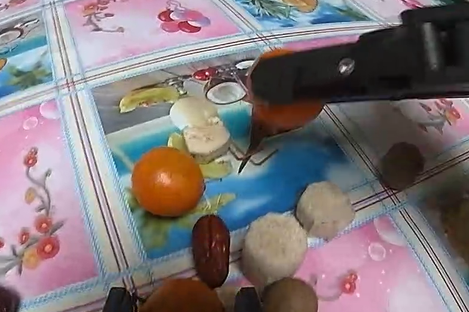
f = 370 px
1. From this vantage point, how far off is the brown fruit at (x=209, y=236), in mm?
153 millimetres
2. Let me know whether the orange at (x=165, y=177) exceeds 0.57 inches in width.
yes
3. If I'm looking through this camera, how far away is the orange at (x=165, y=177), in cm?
15.6 centimetres
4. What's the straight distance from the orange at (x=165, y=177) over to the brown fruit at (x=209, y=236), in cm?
3.1 centimetres
